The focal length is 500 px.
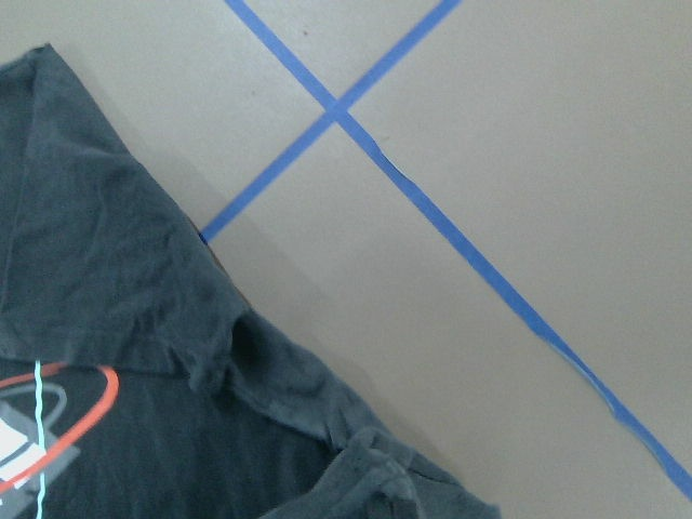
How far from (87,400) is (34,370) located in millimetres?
38

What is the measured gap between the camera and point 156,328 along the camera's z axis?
29.5 cm

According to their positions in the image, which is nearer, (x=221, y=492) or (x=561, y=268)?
(x=221, y=492)

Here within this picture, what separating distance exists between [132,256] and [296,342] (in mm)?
115

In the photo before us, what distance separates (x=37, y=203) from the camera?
0.319 m

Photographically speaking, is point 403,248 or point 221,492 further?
point 403,248

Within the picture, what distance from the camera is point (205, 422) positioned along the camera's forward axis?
28.6cm

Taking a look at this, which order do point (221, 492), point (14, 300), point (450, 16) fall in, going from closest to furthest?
point (221, 492)
point (14, 300)
point (450, 16)

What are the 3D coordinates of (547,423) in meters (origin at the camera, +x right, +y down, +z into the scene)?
(0.121, 0.100, 0.301)

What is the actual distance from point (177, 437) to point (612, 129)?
0.325 meters

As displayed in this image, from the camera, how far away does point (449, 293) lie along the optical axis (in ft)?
1.051

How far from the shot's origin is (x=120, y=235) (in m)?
0.308

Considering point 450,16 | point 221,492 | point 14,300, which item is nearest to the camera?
point 221,492

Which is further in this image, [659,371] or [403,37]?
[403,37]

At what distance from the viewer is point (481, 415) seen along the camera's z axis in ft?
1.008

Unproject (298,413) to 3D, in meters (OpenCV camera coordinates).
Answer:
(-0.027, 0.087, 0.281)

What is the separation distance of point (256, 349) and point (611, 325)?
0.213 meters

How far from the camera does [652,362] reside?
29.7 cm

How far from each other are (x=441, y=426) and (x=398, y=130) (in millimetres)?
196

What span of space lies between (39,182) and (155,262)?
0.100 meters

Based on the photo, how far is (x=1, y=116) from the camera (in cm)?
34.7

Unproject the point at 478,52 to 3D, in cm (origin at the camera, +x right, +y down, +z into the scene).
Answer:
(8.9, -13.9, 33.9)

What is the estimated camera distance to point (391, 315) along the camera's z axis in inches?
12.80
